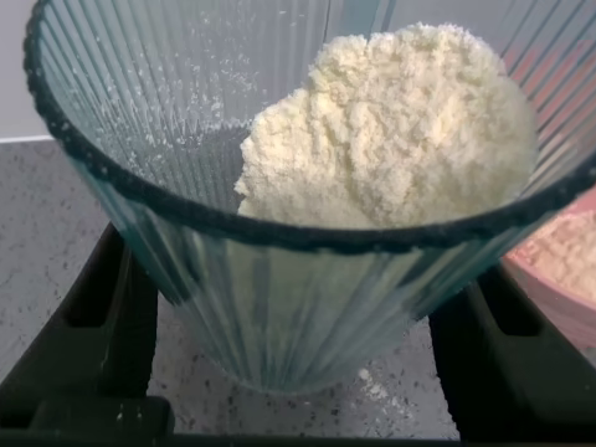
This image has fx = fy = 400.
**Question:** Find the depth of the point at (16, 230). Answer in a sentence.
**Answer:** From the viewpoint of this photo, the point at (16, 230) is 24.8cm away.

**Question:** Give an estimate of the distance between the point at (365, 406) and the point at (16, 230). Answer in a sentence.
**Answer:** Between the point at (365, 406) and the point at (16, 230), the distance is 24.1cm.

**Question:** Say the depth of the point at (365, 406). Answer in a sentence.
**Answer:** The point at (365, 406) appears at a camera distance of 19.5cm.

**Question:** How far does the point at (386, 378) sit from the point at (577, 298)? Answer in a sentence.
**Answer:** A straight line from the point at (577, 298) to the point at (386, 378) would be 9.0cm long.

